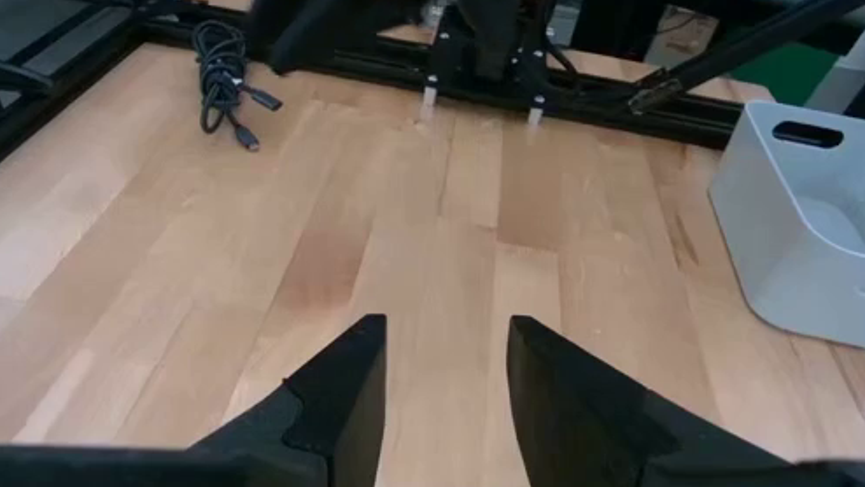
How far in front of the end effector tip, along its axis, is the white bin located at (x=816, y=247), in inches?
Around 9.1 inches to go.
What side-to-side motion aligns the claw with the white bin, in inches?
Best guess: 9.9 inches to the right.
